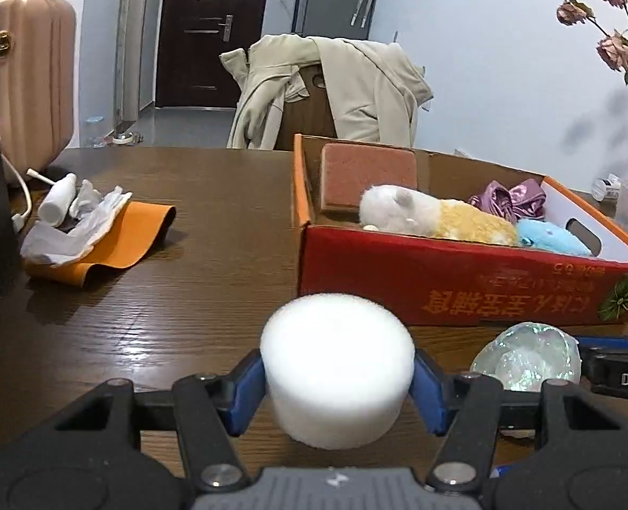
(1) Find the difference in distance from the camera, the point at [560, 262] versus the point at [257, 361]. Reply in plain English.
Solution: 0.124 m.
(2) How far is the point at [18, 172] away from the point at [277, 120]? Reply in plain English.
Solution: It comes to 0.755 m.
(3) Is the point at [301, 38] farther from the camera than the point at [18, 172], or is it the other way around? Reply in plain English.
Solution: The point at [301, 38] lies farther out.
